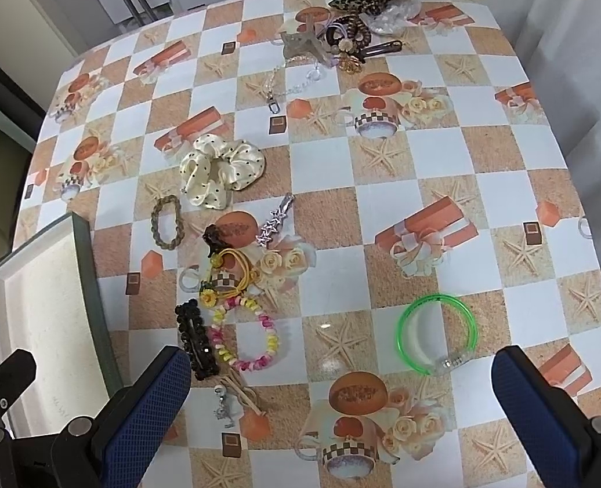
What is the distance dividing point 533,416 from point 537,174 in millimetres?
362

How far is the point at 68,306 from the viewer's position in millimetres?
381

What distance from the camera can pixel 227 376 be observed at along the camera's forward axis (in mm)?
330

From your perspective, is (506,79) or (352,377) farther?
(506,79)

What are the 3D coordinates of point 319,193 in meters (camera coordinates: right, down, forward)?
(0.020, -0.053, 0.373)

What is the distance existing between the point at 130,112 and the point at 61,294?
0.273 meters

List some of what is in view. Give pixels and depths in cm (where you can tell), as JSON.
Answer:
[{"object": "green bangle", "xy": [437, 334]}, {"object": "cream dotted scrunchie", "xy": [220, 165], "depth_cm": 36.9}, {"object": "black hair clip", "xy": [195, 339], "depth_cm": 34.1}, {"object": "checked tablecloth", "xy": [466, 153], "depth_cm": 36.0}, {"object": "pastel bead bracelet", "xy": [249, 334]}]

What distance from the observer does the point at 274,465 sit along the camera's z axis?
0.295 metres

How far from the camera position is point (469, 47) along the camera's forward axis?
40.6 centimetres

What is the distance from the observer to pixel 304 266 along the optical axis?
0.352m

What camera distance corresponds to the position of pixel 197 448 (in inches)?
12.30

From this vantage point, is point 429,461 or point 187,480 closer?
point 429,461

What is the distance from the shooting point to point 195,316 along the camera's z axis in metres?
0.350

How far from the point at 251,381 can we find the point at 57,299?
28.7cm

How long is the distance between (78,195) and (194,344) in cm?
28.8

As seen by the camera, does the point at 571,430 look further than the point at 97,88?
No

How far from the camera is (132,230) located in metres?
0.401

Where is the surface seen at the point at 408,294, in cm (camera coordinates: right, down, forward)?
(10.2, 4.8, 32.6)
